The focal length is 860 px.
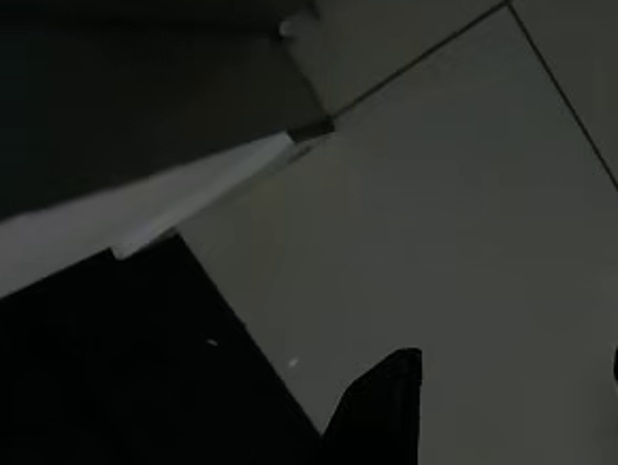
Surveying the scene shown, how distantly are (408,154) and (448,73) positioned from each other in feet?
0.218

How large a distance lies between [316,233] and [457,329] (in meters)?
0.132

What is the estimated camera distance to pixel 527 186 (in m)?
0.619

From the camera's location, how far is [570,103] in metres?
0.597

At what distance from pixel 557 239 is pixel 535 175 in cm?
5.1

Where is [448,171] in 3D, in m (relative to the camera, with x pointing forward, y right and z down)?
(0.633, 0.104, -0.045)

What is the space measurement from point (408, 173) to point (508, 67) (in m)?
0.108

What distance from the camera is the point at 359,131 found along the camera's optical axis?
646 mm

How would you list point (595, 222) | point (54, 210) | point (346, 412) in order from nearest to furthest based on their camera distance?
point (346, 412)
point (54, 210)
point (595, 222)

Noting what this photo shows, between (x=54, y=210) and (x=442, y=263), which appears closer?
(x=54, y=210)

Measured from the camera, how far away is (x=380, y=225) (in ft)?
2.156

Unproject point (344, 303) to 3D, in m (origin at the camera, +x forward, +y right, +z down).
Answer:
(0.680, 0.029, 0.056)

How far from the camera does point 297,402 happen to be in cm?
71.2

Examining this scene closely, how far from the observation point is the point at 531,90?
23.76 inches

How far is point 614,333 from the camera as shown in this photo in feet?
2.045

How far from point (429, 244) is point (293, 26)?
18.8 cm

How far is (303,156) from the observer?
2.179 ft

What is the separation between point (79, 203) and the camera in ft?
1.089

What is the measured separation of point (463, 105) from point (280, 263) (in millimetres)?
190

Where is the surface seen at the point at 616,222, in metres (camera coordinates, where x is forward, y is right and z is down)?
(0.606, 0.226, -0.008)

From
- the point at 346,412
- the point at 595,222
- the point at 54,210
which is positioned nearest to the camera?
the point at 346,412
